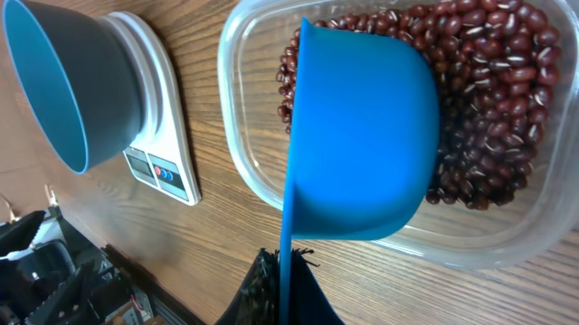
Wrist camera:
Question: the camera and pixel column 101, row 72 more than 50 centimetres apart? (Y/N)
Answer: N

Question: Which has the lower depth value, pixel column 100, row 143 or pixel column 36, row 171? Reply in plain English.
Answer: Out of pixel column 100, row 143 and pixel column 36, row 171, closest to the camera is pixel column 100, row 143.

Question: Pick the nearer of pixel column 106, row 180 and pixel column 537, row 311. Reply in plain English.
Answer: Weighing pixel column 106, row 180 against pixel column 537, row 311 for camera distance, the nearer is pixel column 537, row 311.

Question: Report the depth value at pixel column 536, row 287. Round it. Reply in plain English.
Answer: Along the camera's viewing axis, pixel column 536, row 287 is 17 centimetres out.

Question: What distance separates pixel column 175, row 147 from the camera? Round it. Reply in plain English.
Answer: Pixel column 175, row 147 sits 32 centimetres from the camera.

